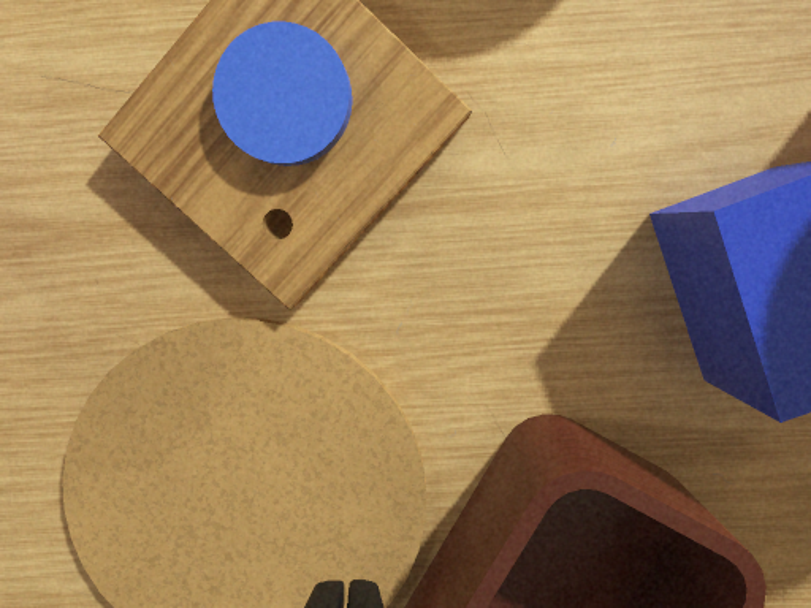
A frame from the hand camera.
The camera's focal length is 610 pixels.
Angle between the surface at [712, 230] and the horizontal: 89 deg
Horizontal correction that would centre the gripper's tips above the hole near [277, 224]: 3.2 in
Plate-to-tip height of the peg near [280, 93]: 0.3 in
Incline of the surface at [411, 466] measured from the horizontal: 0 deg
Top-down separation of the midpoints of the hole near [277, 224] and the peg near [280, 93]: 1.2 in
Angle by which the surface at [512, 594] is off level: 0 deg
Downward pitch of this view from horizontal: 82 deg
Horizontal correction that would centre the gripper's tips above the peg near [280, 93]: 4.3 in
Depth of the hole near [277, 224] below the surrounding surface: 0.3 in
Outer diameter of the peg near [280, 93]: 1.2 in
